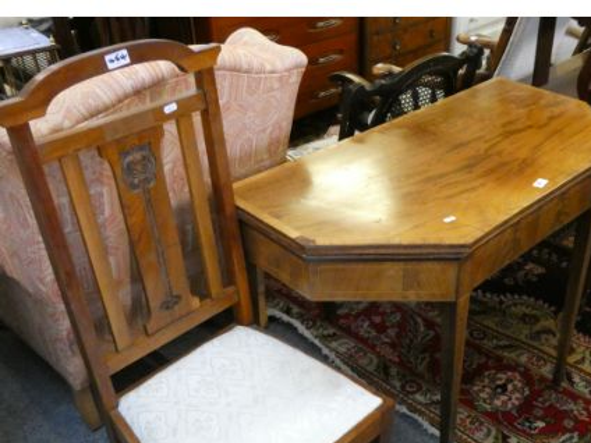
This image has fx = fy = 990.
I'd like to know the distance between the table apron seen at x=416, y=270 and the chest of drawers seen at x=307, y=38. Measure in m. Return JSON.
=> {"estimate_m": 2.07}
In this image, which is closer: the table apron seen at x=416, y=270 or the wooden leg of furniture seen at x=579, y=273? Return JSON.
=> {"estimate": "table apron"}
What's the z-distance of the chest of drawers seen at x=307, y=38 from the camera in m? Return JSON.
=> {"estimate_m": 3.69}
